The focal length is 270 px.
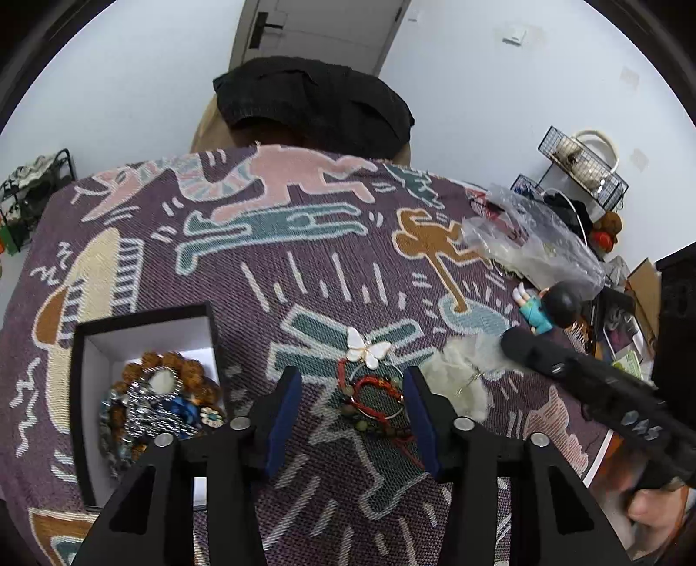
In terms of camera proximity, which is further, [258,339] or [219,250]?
[219,250]

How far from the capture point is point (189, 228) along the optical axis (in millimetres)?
245

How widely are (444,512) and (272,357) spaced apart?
0.19 meters

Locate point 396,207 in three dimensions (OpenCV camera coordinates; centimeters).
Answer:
(7.0, -14.4, 38.3)

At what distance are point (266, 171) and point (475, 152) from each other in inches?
35.68

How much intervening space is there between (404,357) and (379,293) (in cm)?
7.1

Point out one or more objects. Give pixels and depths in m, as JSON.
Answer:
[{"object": "teal outfit", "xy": [535, 315], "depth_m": 0.309}]

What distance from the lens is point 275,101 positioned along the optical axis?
1.336 feet

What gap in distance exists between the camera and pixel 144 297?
18.7 cm

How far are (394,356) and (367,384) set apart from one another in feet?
0.13

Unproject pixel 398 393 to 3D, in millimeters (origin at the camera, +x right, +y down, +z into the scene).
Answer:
(40, 74, 209)

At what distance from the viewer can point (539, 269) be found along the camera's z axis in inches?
12.07

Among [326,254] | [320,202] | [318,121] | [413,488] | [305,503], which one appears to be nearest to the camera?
[305,503]

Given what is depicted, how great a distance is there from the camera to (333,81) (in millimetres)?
454

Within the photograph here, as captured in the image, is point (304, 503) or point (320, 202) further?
point (320, 202)

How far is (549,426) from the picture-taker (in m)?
0.23

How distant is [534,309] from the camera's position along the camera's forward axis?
12.27 inches

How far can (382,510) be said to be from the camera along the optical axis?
0.15 meters
